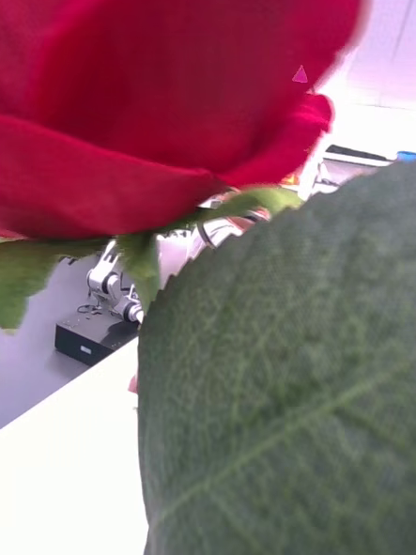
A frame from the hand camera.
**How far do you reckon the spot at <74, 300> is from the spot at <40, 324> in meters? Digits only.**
0.59

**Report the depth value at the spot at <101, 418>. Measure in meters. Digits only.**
0.71

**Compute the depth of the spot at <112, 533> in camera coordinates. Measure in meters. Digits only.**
0.48

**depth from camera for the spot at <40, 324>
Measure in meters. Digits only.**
2.76

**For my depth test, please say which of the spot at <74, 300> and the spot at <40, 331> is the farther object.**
spot at <74, 300>

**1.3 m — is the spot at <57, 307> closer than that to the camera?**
no

